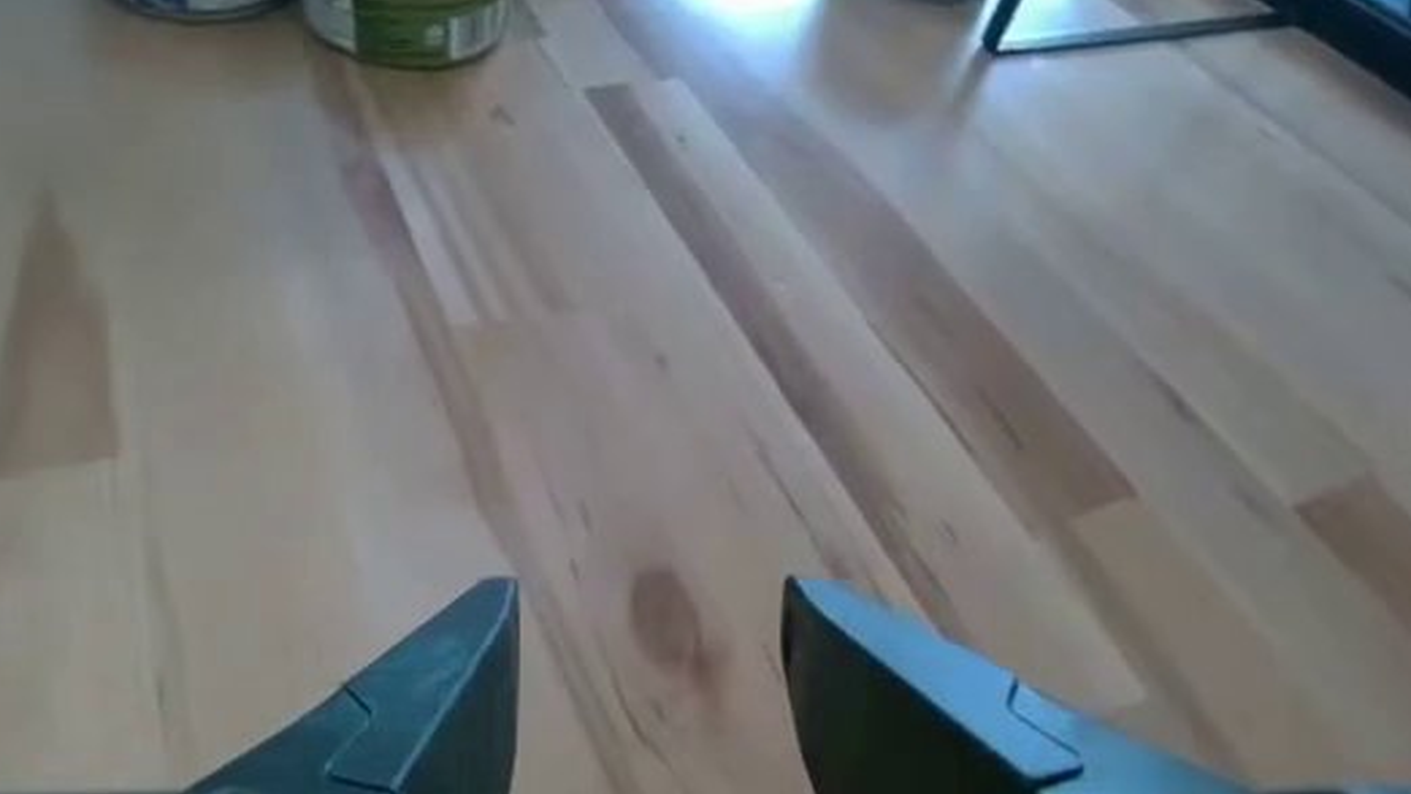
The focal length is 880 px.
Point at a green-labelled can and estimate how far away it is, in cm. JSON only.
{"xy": [396, 25], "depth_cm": 32.5}
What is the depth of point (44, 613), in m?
0.197
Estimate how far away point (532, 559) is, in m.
0.220
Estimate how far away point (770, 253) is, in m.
0.302
